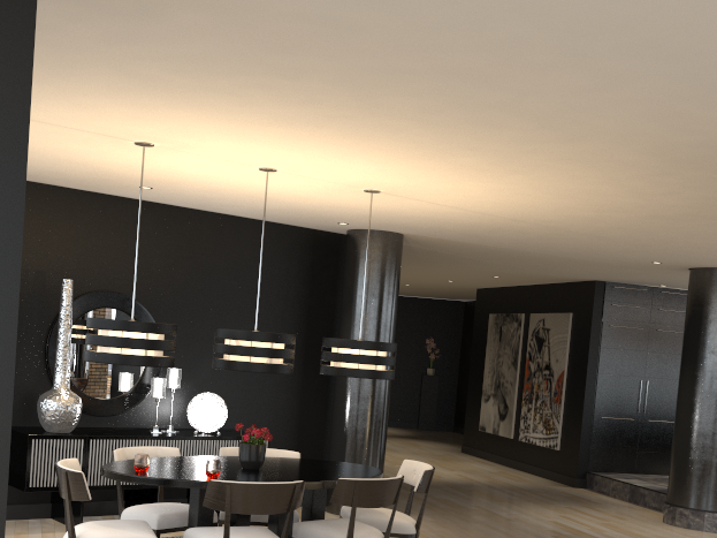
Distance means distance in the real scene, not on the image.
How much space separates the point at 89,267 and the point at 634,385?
791 centimetres

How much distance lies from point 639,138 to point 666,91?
2.90 ft

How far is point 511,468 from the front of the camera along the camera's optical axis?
15.0 metres

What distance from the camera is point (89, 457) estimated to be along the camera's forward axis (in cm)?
783

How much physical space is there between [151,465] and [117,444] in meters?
1.76

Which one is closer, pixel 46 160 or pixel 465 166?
pixel 465 166

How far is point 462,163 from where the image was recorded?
19.8ft

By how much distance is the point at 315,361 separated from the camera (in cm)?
1004

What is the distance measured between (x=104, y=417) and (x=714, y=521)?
629 cm

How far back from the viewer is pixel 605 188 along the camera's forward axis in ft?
21.3

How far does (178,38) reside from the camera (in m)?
3.97

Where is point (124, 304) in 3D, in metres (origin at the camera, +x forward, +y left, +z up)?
(8.69, 2.00, -0.31)

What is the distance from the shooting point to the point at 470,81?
14.0ft

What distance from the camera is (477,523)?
9.73m

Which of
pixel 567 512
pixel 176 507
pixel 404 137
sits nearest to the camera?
pixel 404 137

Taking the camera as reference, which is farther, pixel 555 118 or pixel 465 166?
pixel 465 166

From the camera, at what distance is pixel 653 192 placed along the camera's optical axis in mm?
6531

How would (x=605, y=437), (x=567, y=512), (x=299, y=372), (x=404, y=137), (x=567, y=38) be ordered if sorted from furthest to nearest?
(x=605, y=437) → (x=567, y=512) → (x=299, y=372) → (x=404, y=137) → (x=567, y=38)

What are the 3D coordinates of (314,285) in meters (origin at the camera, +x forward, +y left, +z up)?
(10.04, 0.43, -0.16)

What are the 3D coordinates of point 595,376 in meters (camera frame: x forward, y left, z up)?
(13.37, -3.12, -1.41)

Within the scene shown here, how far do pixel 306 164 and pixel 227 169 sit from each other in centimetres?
72

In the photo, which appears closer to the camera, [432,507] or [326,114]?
[326,114]

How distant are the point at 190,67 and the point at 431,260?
837 cm
